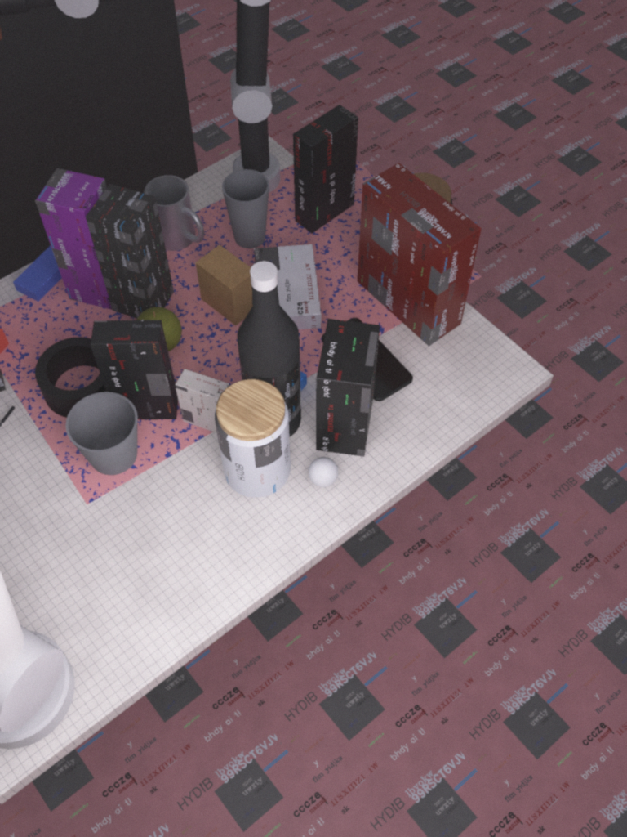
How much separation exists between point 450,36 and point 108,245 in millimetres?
1926

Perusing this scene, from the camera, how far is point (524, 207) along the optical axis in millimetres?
2387

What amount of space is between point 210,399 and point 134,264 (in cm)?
22.8

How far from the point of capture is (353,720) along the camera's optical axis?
5.491ft

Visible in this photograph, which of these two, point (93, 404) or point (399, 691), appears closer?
point (93, 404)

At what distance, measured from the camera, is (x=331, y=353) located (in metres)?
1.121

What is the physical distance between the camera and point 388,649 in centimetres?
174.6

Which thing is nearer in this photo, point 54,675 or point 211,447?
point 54,675

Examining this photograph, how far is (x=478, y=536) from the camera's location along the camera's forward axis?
1.874m

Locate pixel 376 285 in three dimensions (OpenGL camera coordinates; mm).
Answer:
(94, 198, -1362)

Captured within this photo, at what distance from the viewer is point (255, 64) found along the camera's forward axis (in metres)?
1.315

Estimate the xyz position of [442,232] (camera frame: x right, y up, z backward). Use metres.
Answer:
(0.168, 0.241, -1.188)

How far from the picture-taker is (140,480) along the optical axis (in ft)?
3.997

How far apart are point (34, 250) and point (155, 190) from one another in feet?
1.612

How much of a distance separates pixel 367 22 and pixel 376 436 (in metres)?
2.002

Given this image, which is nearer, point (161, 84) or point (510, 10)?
point (161, 84)

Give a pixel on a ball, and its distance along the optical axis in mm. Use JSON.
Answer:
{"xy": [323, 472], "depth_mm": 1182}

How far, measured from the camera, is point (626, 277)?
2.255 metres
